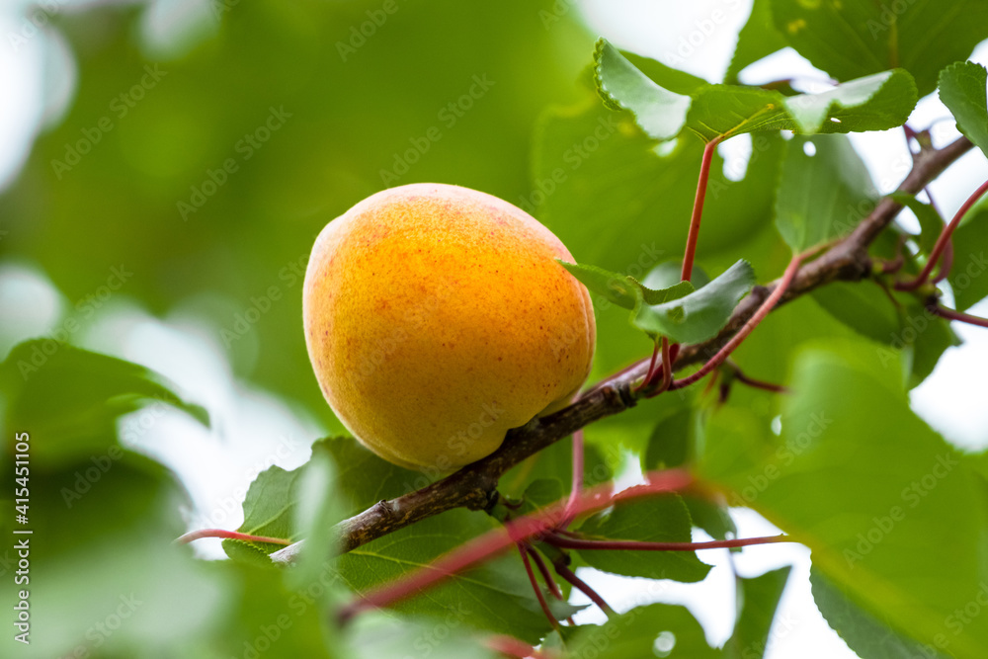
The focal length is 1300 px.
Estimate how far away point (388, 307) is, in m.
0.19
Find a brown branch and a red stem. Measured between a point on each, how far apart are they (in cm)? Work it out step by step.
Brown branch: pixel (621, 384), depth: about 20.7 cm
Red stem: pixel (509, 537), depth: about 20.4 cm
Gap across the image: about 3.0 cm
Depth gap = 20.7 - 20.4 = 0.3 cm
Total distance = sqrt(gap across the image^2 + depth gap^2) = sqrt(3.0^2 + 0.3^2) = 3.0 cm
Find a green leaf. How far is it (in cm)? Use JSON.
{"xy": [459, 591], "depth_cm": 20.9}
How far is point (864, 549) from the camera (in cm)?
17.6
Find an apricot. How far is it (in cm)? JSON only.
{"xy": [443, 322], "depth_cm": 19.1}
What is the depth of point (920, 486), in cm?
17.5
